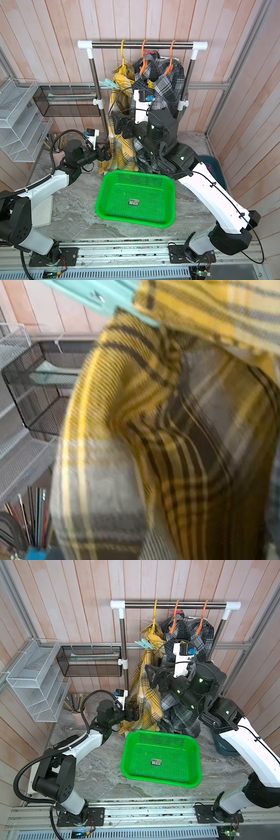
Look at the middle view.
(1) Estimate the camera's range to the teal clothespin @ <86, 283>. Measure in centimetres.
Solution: Seen from the camera, the teal clothespin @ <86, 283> lies at a depth of 15.8 cm.
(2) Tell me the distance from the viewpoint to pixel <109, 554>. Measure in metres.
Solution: In this image, the depth of pixel <109, 554> is roughly 0.141 m.
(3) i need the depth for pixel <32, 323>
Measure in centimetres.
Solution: In this image, the depth of pixel <32, 323> is roughly 75.6 cm.
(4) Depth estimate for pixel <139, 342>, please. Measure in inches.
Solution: Looking through the camera, pixel <139, 342> is about 5.8 in away.
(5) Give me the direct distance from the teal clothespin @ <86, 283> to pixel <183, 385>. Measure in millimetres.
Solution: The vector from the teal clothespin @ <86, 283> to pixel <183, 385> has a length of 71 mm.
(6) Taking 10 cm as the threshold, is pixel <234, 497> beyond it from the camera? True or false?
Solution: True
